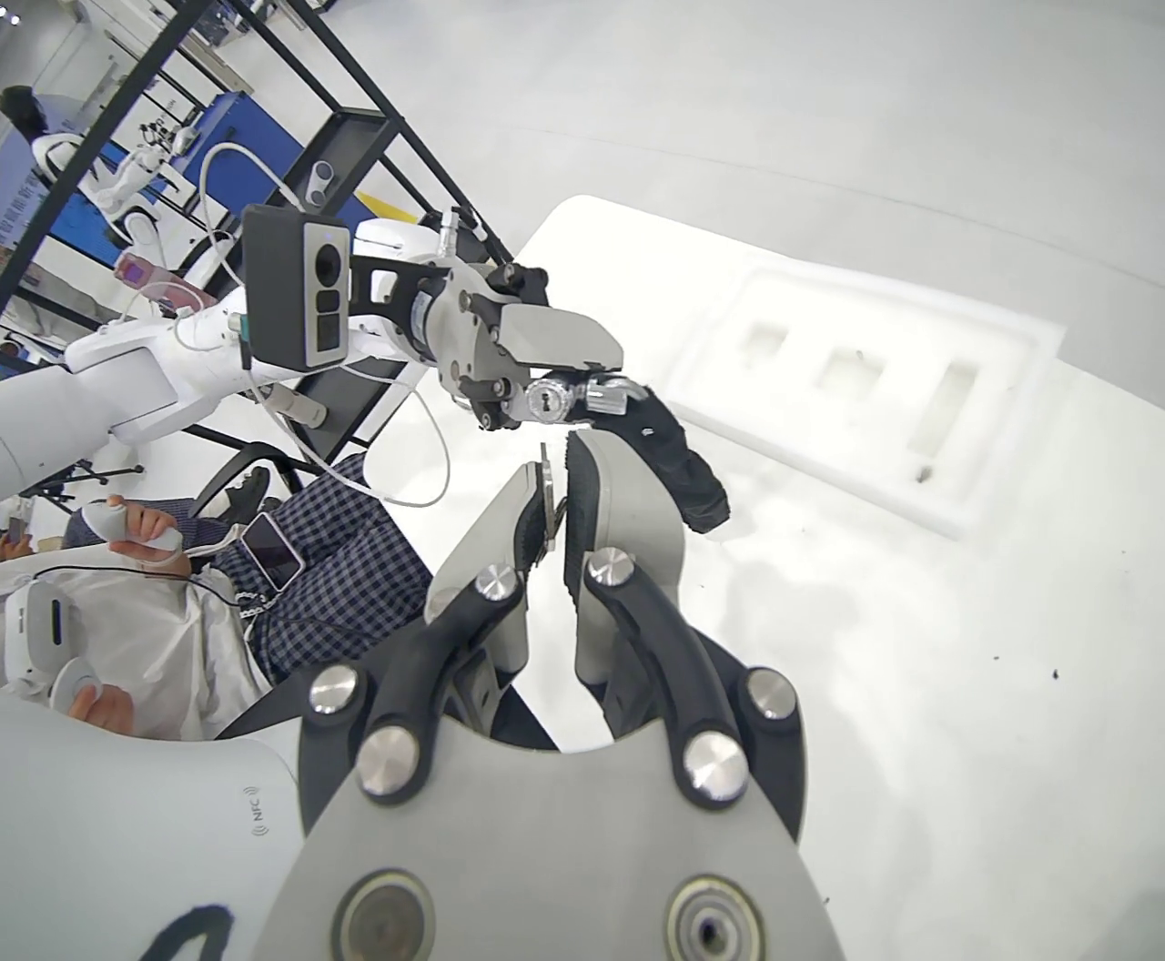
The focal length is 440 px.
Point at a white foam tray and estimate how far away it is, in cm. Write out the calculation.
Location: (896, 391)
Edge pixels: (720, 305), (1019, 438)
Span in the image = √((1019 - 720)² + (438 - 305)²) = 327 px
True span ≈ 31.3 cm
Depth = focal length × true span / span in the image = 440 × 31.3 / 327 = 42.1 cm
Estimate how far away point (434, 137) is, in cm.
222.5
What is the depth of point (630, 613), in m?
0.078
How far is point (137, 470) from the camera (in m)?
2.512
